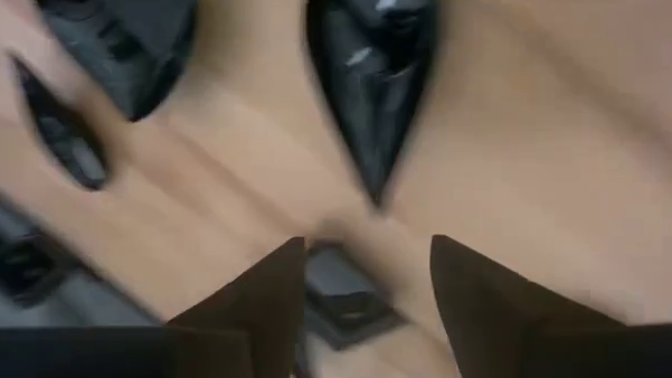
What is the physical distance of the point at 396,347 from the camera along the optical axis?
226mm

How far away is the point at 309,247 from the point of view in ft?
0.68

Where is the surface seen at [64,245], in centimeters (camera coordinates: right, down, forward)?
(-24.4, 5.1, 32.5)

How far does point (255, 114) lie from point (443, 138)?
0.292ft

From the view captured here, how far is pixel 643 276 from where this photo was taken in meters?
0.14

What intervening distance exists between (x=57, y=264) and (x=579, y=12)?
1.275 feet

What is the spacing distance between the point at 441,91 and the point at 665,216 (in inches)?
3.66

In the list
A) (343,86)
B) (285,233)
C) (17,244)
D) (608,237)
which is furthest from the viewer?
(17,244)

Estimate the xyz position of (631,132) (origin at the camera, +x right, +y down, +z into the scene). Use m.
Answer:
(0.100, -0.019, 0.122)

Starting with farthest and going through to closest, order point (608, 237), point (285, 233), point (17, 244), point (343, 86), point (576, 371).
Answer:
point (17, 244) > point (285, 233) > point (608, 237) > point (343, 86) > point (576, 371)

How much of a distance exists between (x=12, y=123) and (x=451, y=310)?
0.33 m

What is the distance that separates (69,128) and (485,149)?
8.76 inches

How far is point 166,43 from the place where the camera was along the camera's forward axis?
13.8cm

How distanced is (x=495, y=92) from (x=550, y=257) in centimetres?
7.7

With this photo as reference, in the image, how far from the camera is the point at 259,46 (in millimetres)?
157

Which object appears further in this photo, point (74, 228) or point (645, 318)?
point (74, 228)

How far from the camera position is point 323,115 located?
0.16 m

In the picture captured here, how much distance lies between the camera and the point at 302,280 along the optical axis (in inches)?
3.64

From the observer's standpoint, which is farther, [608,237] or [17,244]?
[17,244]

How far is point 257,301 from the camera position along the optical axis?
0.214 ft

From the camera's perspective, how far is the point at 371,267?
0.651 ft

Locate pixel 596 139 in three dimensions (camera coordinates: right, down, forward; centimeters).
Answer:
(9.2, -1.8, 12.7)

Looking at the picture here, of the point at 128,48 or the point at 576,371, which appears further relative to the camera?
the point at 128,48
